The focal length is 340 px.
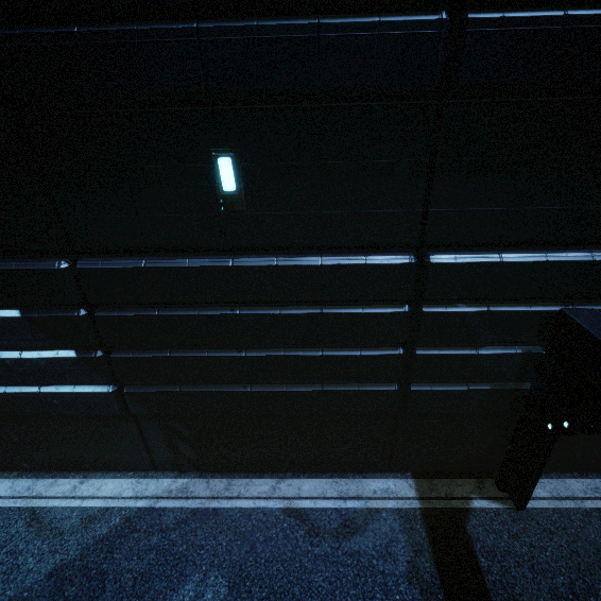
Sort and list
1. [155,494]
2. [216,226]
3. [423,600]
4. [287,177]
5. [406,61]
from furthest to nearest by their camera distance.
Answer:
[155,494], [423,600], [216,226], [287,177], [406,61]

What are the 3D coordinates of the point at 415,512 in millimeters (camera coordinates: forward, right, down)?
(7689, 2652, 4865)

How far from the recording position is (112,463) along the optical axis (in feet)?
28.9

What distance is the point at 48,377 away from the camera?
719 centimetres

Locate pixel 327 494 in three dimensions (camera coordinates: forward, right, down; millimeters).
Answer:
(8175, 664, 4687)

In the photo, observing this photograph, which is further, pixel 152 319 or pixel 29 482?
pixel 29 482

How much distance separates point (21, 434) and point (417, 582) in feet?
31.0

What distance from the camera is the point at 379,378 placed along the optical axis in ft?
22.4

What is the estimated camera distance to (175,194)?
5478 millimetres

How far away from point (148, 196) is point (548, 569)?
10.2 meters

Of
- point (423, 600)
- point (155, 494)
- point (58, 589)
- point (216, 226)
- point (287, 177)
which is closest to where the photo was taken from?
point (287, 177)

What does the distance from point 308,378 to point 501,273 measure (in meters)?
4.03

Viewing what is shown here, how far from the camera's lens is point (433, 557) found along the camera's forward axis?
688cm

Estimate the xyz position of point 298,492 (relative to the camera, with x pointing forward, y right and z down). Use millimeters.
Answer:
(8263, -28, 4671)

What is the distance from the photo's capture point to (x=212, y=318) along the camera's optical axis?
631 centimetres

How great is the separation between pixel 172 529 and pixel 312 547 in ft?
10.4

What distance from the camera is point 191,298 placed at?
6.14 metres

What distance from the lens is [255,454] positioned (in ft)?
27.7

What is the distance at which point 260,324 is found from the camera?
633cm

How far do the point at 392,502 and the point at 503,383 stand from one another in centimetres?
381

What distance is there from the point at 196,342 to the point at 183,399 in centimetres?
160

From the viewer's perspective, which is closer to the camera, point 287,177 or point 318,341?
point 287,177

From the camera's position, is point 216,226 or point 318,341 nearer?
point 216,226
